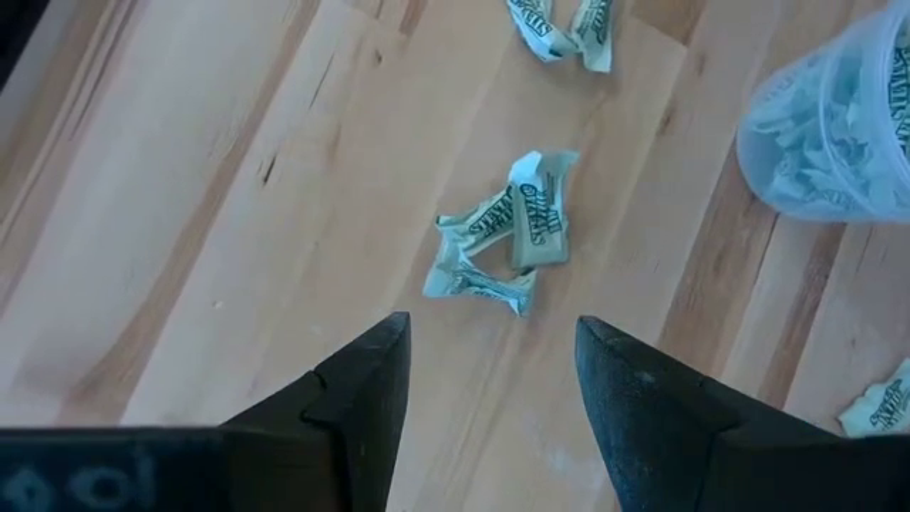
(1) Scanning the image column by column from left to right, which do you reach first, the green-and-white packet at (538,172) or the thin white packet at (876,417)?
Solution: the green-and-white packet
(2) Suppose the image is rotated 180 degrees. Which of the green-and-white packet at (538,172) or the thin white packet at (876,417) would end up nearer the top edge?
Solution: the thin white packet
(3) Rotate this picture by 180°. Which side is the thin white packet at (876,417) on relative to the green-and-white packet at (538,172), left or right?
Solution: left
